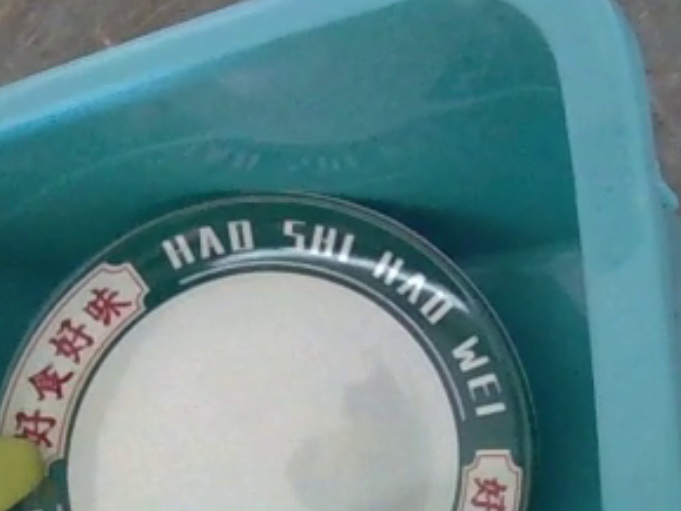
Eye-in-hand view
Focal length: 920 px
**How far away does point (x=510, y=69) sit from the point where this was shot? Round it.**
23 cm.

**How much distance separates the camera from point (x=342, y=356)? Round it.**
31 cm.

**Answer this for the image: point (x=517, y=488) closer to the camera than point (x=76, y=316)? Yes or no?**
Yes.

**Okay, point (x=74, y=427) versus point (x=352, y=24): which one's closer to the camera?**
Point (x=352, y=24).

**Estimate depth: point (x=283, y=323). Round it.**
31 cm.

